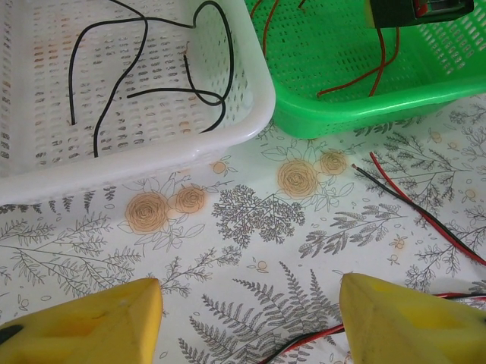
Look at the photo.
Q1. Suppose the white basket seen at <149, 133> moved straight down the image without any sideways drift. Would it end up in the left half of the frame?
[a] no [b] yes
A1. [b]

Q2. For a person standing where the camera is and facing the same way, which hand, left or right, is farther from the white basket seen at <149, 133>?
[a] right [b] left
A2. [a]

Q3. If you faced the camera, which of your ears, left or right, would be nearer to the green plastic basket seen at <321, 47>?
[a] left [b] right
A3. [a]

